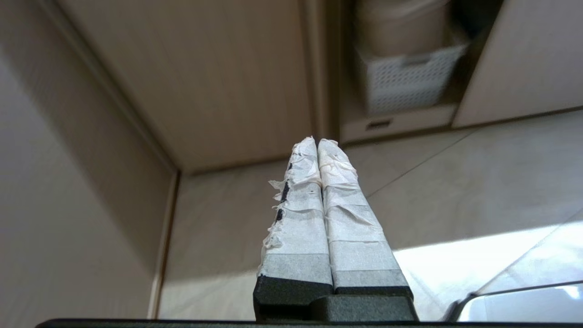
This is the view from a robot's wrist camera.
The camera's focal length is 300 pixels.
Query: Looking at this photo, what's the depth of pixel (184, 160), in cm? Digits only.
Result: 88.9
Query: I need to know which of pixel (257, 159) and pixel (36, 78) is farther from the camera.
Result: pixel (257, 159)
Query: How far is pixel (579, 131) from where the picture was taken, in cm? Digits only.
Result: 88.7
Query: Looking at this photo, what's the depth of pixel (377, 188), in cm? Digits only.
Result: 86.7
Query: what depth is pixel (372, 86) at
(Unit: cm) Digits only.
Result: 84.4
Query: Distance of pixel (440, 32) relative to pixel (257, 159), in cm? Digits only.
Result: 61.7
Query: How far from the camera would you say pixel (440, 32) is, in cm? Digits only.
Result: 77.4
